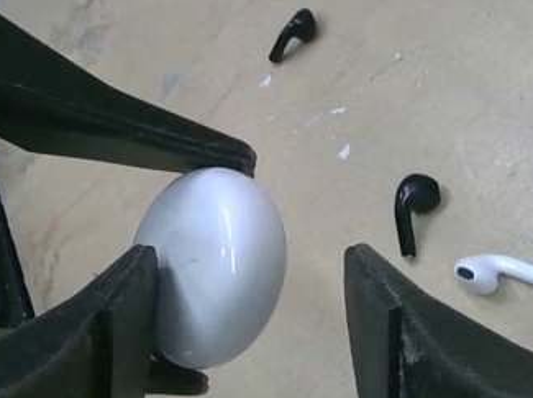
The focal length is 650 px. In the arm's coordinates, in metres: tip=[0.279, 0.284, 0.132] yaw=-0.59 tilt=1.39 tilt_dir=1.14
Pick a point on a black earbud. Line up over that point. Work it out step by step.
Black earbud: pixel (417, 195)
Where the gripper would land: (250, 255)
Offset right in the image ≈ -0.009 m (as if seen from straight overhead; perspective puts the point's pixel right of the landing spot)
Offset up in the image ≈ 0.053 m
Image right, in the arm's axes = (cos(yaw), sin(yaw)) = (cos(-0.59), sin(-0.59)) = (0.831, -0.556)
Image up, in the arm's axes = (-sin(yaw), cos(yaw)) = (0.556, 0.831)
Move = offset right * image right + offset up * image up = -0.009 * (0.831, -0.556) + 0.053 * (0.556, 0.831) = (0.022, 0.049) m
New position = tip + move = (0.279, 0.284) + (0.022, 0.049) = (0.301, 0.333) m
Length of the move = sqrt(0.022^2 + 0.049^2) = 0.054 m
Lined up before moving (within 0.02 m)? 0.054 >= 0.02, so no
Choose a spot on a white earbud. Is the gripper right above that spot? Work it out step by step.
White earbud: pixel (479, 272)
Where the gripper would land: (250, 255)
Offset right in the image ≈ 0.011 m
Offset up in the image ≈ 0.018 m (as if seen from straight overhead; perspective puts the point's pixel below the landing spot)
Image right, in the arm's axes = (cos(yaw), sin(yaw)) = (cos(-0.59), sin(-0.59)) = (0.831, -0.556)
Image up, in the arm's axes = (-sin(yaw), cos(yaw)) = (0.556, 0.831)
Move = offset right * image right + offset up * image up = 0.011 * (0.831, -0.556) + 0.018 * (0.556, 0.831) = (0.019, 0.009) m
New position = tip + move = (0.279, 0.284) + (0.019, 0.009) = (0.298, 0.293) m
Length of the move = sqrt(0.019^2 + 0.009^2) = 0.021 m
Lined up (within 0.02 m)? 0.021 >= 0.02, so no
